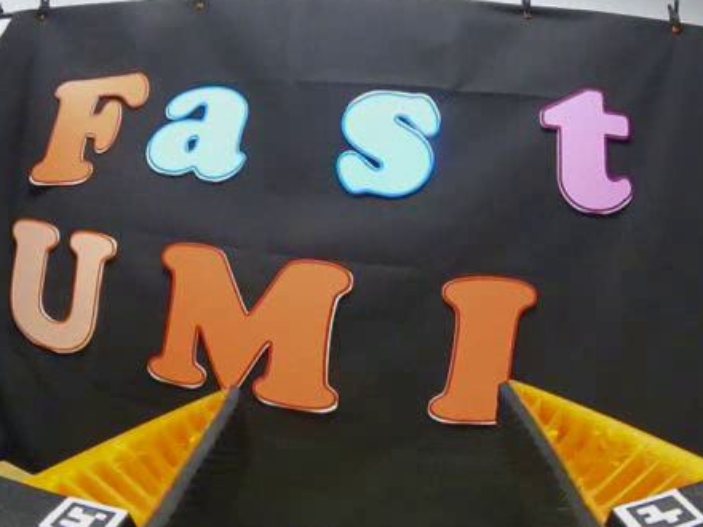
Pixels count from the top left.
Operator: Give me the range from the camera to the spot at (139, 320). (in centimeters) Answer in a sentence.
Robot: Measured from the camera, the spot at (139, 320) is 92.9 cm away.
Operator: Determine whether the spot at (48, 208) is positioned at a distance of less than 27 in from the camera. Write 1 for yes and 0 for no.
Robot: 0
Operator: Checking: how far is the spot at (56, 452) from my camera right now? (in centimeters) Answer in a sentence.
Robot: The spot at (56, 452) is at a depth of 90.8 cm.
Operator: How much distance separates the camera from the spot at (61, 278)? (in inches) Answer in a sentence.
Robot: From the viewpoint of this photo, the spot at (61, 278) is 37.4 in away.
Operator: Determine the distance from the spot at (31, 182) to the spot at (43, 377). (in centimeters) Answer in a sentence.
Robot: A straight line from the spot at (31, 182) to the spot at (43, 377) would be 48.2 cm long.
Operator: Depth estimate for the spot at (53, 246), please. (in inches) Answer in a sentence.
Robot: The distance between the lens and the spot at (53, 246) is 37.6 in.
